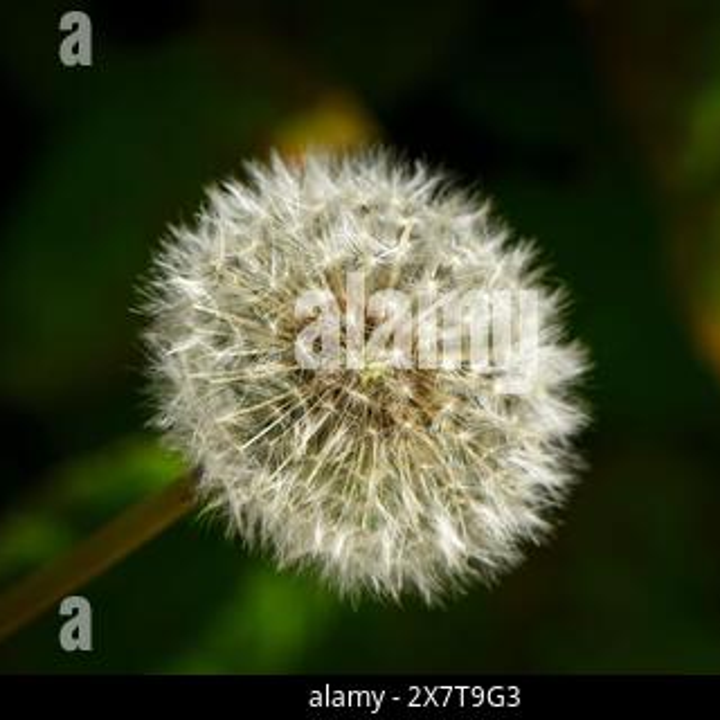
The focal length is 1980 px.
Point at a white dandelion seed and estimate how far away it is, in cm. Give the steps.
Position in the image: (367, 417)
Opposite edges: (214, 192), (502, 565)
Span in the image = √((502 − 214)² + (565 − 192)²) = 471 px
Physical span ≈ 4.4 cm
Distance = focal length × physical span / span in the image = 1980 × 4.4 / 471 = 18.5 cm
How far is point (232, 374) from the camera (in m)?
0.183
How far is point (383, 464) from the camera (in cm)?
18.2
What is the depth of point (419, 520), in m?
0.185
